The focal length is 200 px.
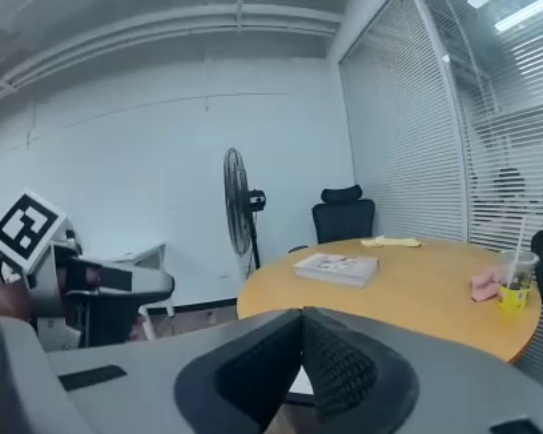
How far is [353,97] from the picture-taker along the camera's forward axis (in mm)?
1569

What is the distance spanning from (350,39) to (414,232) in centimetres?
176.6

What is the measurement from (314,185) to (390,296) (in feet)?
5.240

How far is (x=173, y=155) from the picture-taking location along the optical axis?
1.880m

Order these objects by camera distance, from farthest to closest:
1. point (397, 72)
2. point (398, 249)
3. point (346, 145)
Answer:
point (346, 145), point (397, 72), point (398, 249)

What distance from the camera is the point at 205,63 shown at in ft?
6.049

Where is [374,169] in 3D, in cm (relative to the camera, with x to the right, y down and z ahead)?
(81.8, -38.0, 144.3)

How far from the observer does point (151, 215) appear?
189.3cm

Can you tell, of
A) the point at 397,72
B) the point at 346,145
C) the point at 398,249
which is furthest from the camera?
the point at 346,145

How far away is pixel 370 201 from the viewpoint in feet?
4.818

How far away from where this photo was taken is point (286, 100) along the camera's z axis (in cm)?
192.4

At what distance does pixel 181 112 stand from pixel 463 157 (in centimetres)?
232.4

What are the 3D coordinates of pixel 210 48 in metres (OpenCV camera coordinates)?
(-0.747, -1.854, 1.836)

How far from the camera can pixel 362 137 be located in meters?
1.542

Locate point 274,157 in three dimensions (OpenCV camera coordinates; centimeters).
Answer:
(2.4, -58.5, 194.4)

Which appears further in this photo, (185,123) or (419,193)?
(185,123)

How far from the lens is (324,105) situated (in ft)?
6.363

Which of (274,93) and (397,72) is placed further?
(274,93)

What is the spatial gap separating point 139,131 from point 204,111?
71.0 centimetres

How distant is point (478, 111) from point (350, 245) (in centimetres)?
94.2

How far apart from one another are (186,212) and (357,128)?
1.780 meters

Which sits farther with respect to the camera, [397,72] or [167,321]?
[167,321]

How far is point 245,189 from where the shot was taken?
4.742 ft
